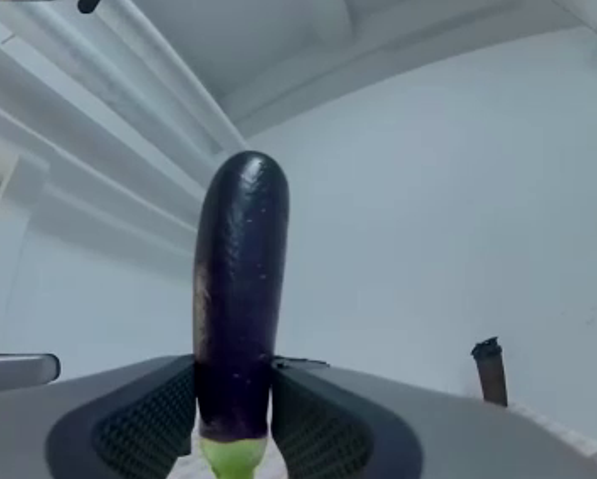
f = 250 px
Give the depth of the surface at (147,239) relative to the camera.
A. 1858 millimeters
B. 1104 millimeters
B
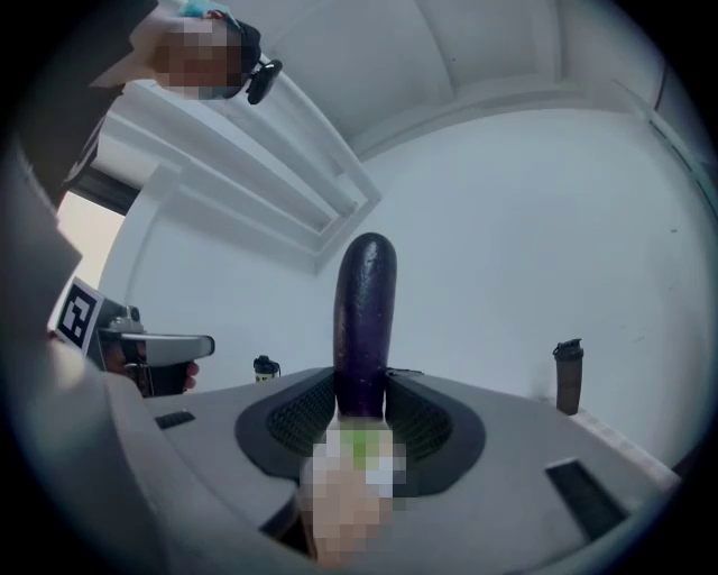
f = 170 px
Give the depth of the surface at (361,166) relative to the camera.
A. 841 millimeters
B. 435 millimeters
A
